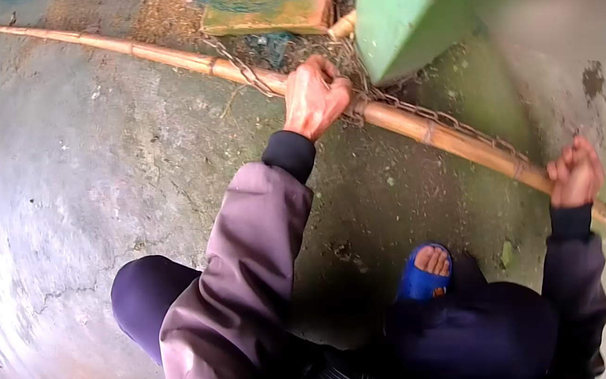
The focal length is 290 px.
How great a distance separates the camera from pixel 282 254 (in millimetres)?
286

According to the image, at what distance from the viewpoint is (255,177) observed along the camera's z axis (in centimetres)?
30.5

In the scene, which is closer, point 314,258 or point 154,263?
point 154,263

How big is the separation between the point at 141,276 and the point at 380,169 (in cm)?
41.3

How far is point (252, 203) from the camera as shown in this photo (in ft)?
0.950

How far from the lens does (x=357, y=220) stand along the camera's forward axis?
0.529 meters

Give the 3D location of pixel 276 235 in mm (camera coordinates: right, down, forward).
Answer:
(-27, 46, 286)

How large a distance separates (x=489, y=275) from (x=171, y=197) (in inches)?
28.00

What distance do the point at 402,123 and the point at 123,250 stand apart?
72.7cm

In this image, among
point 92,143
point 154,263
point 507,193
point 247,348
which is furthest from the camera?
point 92,143

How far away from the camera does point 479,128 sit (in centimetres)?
42.9

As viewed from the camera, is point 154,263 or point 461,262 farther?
point 461,262

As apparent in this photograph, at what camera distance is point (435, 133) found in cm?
36.3

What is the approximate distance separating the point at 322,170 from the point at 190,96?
306mm

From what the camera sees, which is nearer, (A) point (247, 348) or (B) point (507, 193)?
(A) point (247, 348)

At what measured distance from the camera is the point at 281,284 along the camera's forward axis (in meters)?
0.284

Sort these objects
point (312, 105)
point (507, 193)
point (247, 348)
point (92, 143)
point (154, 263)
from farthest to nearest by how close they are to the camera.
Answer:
point (92, 143)
point (507, 193)
point (312, 105)
point (154, 263)
point (247, 348)

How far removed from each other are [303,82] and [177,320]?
11.57 inches

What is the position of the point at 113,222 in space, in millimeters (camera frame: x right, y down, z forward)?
(-501, 84, 637)

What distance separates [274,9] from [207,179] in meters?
0.351

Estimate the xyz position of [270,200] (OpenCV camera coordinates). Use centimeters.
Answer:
(-3.2, 1.1, 28.8)

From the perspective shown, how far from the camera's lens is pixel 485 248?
1.590 ft

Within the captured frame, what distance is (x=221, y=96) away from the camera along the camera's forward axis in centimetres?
51.9
